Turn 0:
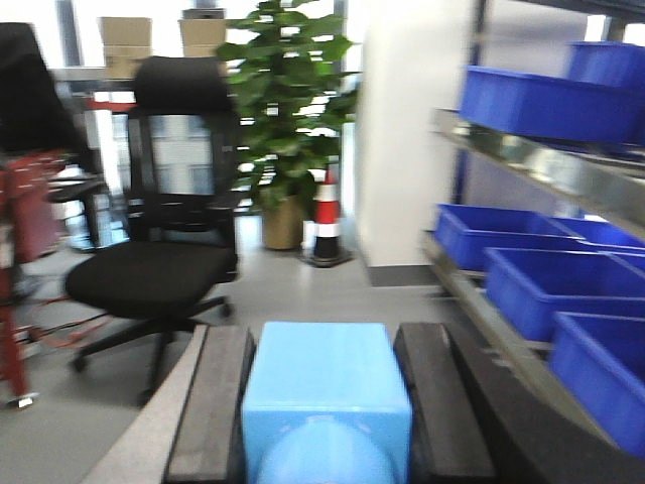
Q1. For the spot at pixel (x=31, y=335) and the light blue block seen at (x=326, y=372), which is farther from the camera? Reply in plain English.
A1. I think the spot at pixel (x=31, y=335).

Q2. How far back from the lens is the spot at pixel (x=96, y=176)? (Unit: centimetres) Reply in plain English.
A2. I'd say 192 cm.

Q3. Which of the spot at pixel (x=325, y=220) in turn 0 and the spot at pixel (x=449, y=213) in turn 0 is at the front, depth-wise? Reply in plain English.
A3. The spot at pixel (x=449, y=213) in turn 0, it seems.

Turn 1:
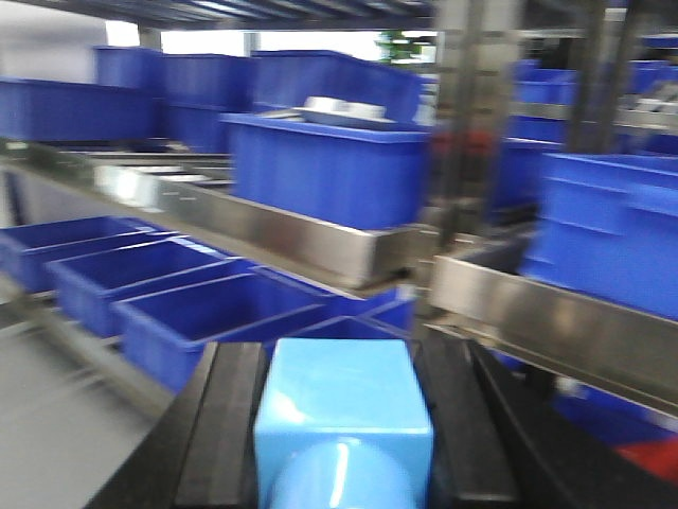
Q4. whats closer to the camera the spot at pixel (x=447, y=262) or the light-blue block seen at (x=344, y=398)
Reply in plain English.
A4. The light-blue block seen at (x=344, y=398) is nearer the lens.

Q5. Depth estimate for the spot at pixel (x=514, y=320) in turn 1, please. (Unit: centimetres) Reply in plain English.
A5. About 66 cm from the camera.

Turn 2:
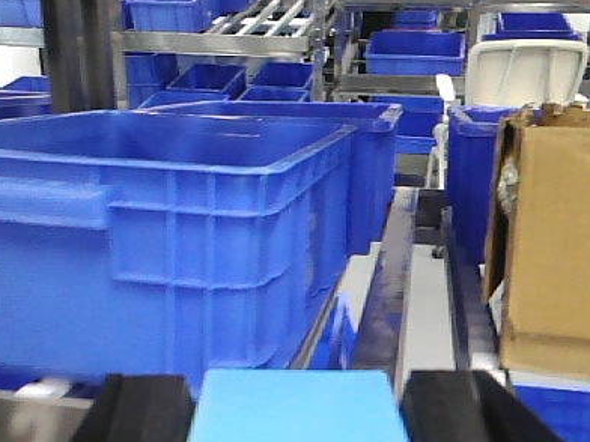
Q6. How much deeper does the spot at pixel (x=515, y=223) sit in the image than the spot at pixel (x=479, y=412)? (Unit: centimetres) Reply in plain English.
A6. The spot at pixel (x=515, y=223) is farther by 45 cm.

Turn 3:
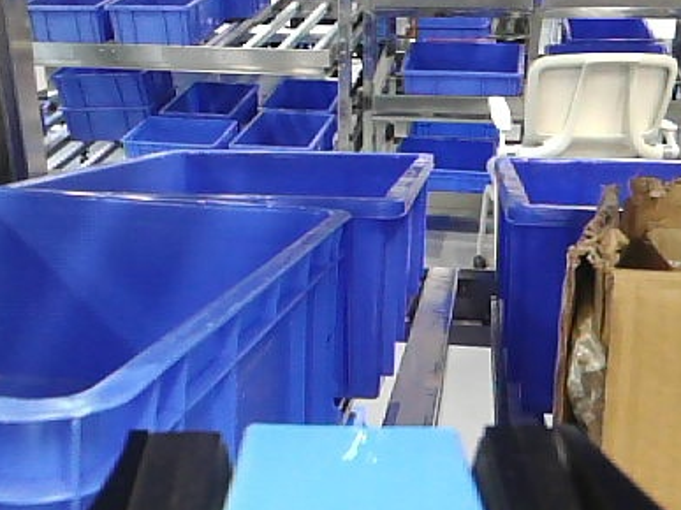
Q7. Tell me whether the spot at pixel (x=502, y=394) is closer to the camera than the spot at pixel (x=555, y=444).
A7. nope

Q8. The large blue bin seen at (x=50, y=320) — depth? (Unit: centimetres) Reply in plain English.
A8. 71 cm from the camera.

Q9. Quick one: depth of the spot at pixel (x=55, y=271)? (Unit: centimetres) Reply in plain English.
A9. 70 cm, roughly.

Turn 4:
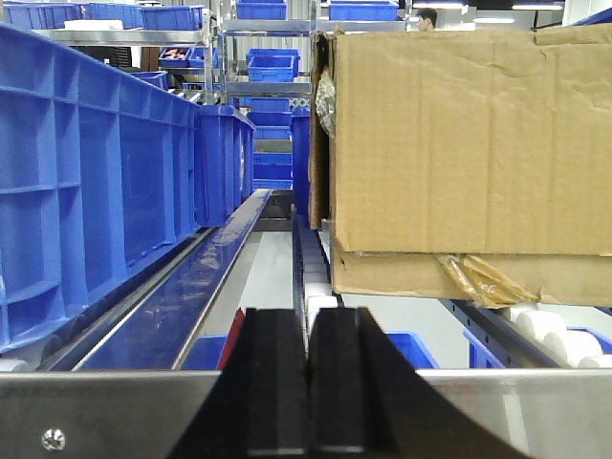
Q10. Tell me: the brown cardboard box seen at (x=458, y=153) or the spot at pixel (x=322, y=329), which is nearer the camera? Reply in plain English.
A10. Should be the spot at pixel (x=322, y=329).

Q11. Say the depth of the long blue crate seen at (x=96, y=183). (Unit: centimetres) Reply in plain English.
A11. It's about 33 cm away.

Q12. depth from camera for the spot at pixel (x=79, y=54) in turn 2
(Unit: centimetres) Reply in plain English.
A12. About 112 cm.

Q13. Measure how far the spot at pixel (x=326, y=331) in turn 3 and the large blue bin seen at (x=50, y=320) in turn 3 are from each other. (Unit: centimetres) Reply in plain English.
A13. ~25 cm

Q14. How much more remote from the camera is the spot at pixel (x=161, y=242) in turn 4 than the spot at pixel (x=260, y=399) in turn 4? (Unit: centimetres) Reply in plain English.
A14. The spot at pixel (x=161, y=242) in turn 4 is farther by 40 cm.

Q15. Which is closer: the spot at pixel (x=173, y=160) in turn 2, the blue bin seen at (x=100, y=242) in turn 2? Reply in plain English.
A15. It's the blue bin seen at (x=100, y=242) in turn 2.

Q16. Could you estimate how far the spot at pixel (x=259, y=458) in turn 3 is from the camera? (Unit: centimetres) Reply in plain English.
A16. The depth is 11 cm.

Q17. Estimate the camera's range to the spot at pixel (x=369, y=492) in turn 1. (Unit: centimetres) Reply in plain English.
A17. Around 8 cm.

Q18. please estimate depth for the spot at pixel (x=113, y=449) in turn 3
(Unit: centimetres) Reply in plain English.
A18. Close to 28 cm.

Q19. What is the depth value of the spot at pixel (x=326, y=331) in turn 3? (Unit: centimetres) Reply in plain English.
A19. It's roughly 61 cm from the lens.

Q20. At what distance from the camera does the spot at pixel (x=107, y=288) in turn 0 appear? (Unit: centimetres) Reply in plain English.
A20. I'd say 156 cm.

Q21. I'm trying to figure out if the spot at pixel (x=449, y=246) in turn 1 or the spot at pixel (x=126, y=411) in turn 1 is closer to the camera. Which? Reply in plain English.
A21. The spot at pixel (x=449, y=246) in turn 1.

